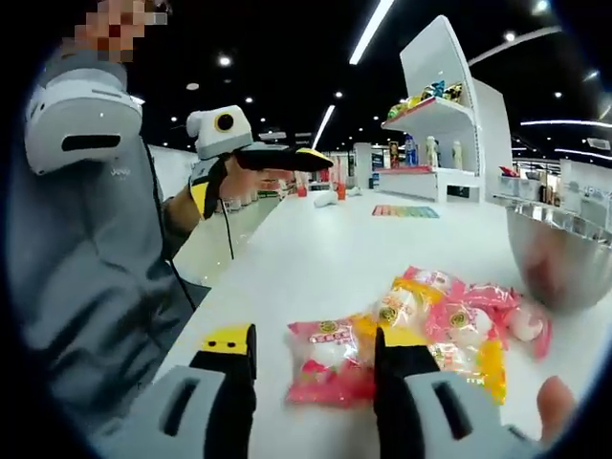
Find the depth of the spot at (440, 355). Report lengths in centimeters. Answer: The spot at (440, 355) sits about 8.1 cm away.
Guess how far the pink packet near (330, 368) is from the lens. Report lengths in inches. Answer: Looks like 3.5 in.
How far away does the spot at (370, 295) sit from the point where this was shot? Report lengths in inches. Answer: That's 7.4 in.
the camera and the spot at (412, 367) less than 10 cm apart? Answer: yes
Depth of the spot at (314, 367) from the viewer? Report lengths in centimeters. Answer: Its depth is about 9.1 cm.
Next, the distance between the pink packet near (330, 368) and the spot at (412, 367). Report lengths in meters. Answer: Roughly 0.047 m.
